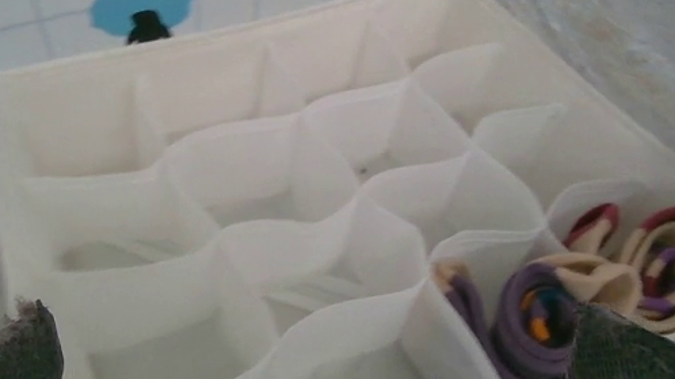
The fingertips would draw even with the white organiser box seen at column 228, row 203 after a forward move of 21.4 cm.
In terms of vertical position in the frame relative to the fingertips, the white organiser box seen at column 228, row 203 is further up.
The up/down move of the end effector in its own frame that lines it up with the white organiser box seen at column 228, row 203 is 10.8 cm down.
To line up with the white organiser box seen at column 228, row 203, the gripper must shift left.
